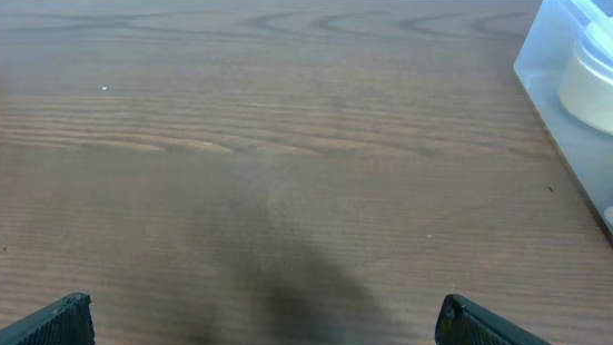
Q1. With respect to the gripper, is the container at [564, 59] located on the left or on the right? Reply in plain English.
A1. Going by the photo, right.

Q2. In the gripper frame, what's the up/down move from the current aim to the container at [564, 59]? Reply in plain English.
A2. Should be 33 millimeters up.

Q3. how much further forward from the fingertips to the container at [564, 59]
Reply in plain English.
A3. 274 millimeters in the pointing direction.

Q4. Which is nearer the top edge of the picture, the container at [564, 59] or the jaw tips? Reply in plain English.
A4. The container at [564, 59] is closer to the top edge than the jaw tips.

